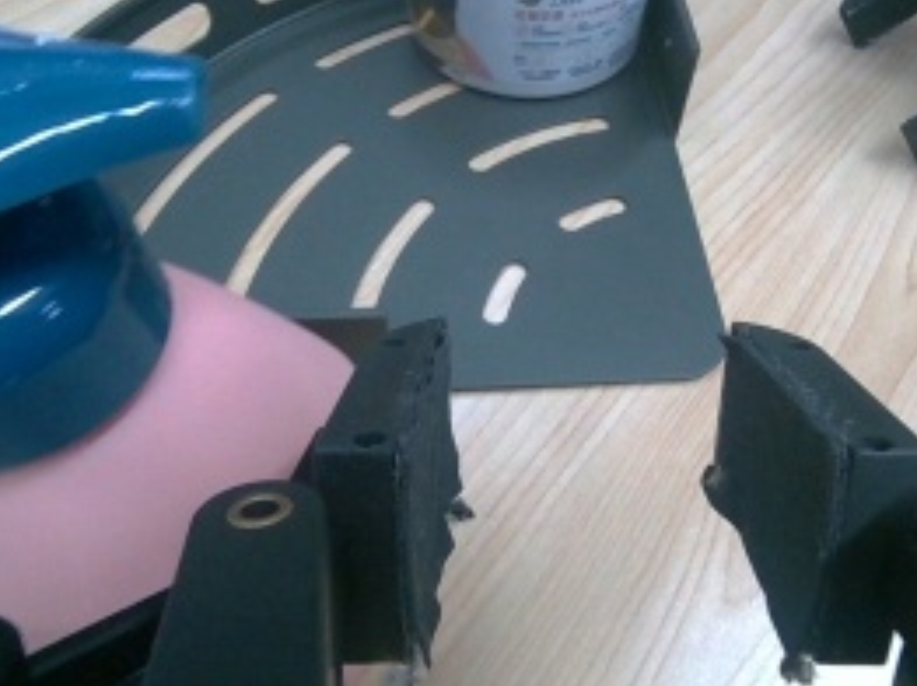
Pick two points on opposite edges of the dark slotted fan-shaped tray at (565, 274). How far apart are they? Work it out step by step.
Real span ≈ 18.8 cm
Edges: (138, 164), (677, 164)
Span in the image = 677 − 138 = 539 px
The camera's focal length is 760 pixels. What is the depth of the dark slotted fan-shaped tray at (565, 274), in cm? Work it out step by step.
Depth = focal length × real span ÷ span in the image = 760 × 18.8 ÷ 539 = 26.5 cm
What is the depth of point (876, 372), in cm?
23.1
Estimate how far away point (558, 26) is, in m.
0.259
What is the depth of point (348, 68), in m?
0.291
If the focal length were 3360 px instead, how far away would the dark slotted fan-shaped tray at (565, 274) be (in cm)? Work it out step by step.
Depth = focal length × real span ÷ span in the image = 3360 × 18.8 ÷ 539 = 117.2 cm
